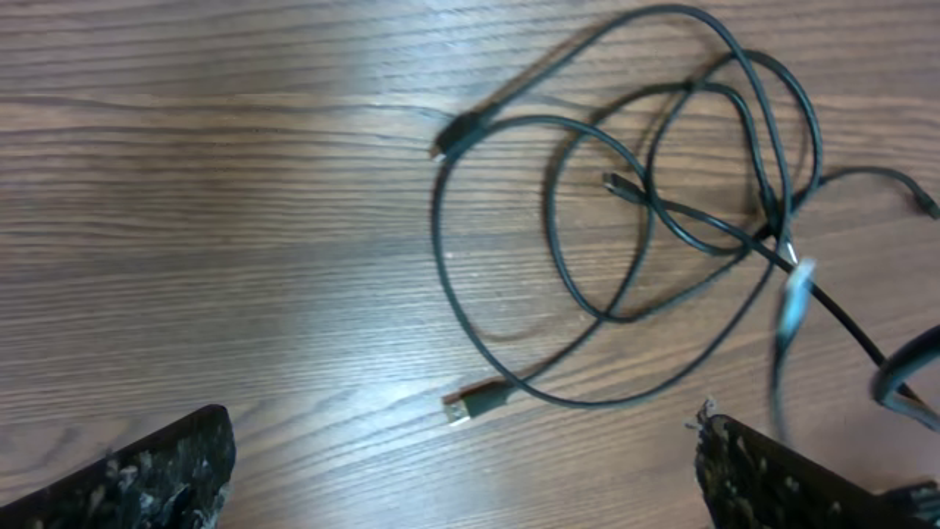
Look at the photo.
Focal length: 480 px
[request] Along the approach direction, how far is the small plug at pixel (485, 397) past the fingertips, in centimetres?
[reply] About 16.2 centimetres
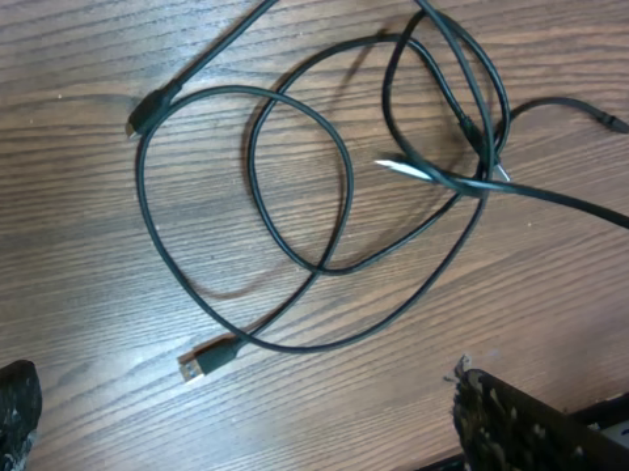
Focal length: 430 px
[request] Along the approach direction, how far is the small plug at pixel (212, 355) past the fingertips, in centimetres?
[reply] About 15.2 centimetres
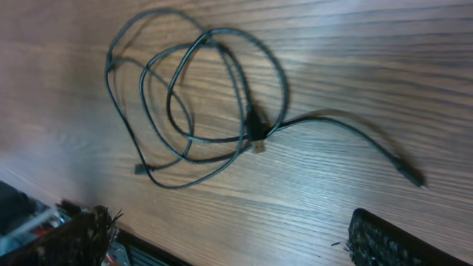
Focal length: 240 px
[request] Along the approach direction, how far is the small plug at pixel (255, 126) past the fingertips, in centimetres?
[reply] About 14.5 centimetres
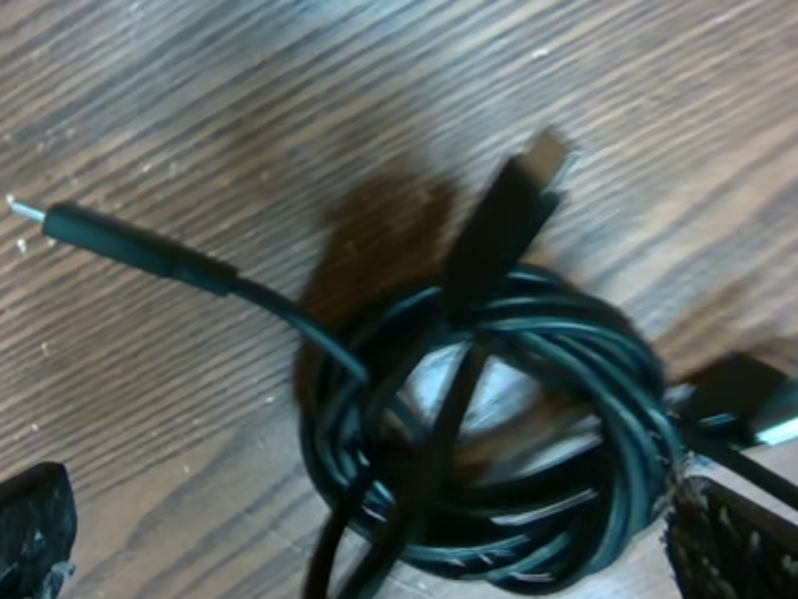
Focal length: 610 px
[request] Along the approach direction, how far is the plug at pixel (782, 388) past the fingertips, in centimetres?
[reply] About 6.7 centimetres
